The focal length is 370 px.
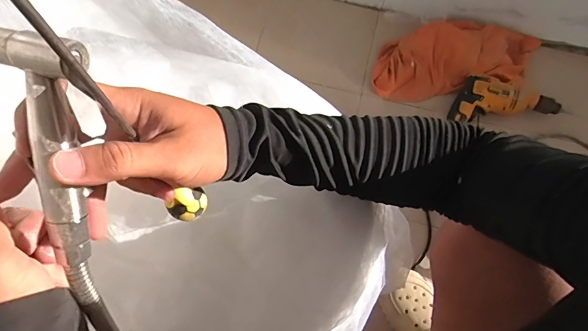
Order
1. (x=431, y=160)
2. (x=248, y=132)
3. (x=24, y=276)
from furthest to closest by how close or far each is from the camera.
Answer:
(x=431, y=160)
(x=248, y=132)
(x=24, y=276)

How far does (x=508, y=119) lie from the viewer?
893 mm

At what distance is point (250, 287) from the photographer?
0.348 meters

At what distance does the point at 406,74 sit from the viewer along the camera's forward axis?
931mm

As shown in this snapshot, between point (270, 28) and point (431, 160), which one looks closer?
point (431, 160)

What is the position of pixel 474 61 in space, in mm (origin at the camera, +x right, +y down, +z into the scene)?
(447, -257, 904)

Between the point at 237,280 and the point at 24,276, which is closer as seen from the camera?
the point at 24,276

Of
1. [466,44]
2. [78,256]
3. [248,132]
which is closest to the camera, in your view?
[78,256]

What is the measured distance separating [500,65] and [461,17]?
17.7 cm

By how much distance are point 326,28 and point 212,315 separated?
0.795 metres

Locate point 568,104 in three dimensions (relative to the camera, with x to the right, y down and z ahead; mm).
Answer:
(677, -151, 903)

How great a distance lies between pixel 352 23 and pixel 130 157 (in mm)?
894

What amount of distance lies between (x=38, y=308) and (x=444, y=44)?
96.0 cm

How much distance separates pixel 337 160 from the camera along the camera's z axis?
1.039 feet

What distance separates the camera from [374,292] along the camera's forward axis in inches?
15.80

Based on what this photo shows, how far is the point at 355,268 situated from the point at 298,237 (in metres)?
0.070

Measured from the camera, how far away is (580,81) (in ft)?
2.977

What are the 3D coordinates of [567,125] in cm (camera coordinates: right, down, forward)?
(67.0, -9.8, 89.6)

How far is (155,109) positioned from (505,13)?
96.9 centimetres

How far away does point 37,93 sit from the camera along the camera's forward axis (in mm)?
195

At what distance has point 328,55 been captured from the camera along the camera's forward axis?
958 millimetres

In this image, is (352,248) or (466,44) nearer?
(352,248)

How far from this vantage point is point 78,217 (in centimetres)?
22.1
